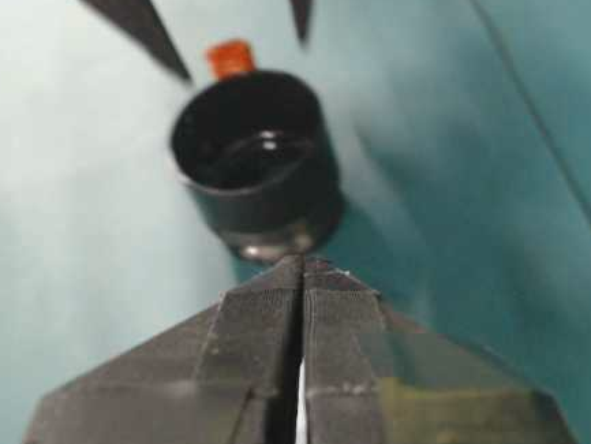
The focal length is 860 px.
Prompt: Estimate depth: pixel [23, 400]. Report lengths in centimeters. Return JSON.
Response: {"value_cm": 40.6}

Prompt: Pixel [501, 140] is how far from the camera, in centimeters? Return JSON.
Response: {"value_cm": 43.2}

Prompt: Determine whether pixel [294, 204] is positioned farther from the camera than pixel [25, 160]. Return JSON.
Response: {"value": false}

